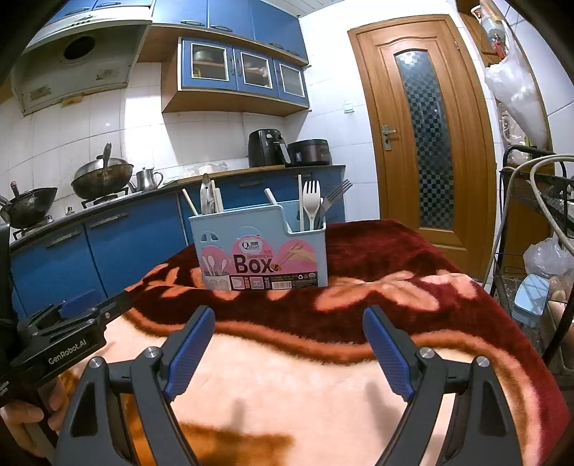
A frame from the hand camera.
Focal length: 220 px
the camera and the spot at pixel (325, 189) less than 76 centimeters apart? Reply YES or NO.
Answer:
NO
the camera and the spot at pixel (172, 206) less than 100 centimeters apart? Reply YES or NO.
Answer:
YES
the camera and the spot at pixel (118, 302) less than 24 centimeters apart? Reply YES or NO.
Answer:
YES
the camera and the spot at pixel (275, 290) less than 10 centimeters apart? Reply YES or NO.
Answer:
NO
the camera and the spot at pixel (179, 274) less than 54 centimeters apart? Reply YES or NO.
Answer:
YES
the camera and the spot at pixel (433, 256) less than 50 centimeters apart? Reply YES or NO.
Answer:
YES
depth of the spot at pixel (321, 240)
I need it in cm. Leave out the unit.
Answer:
27.3
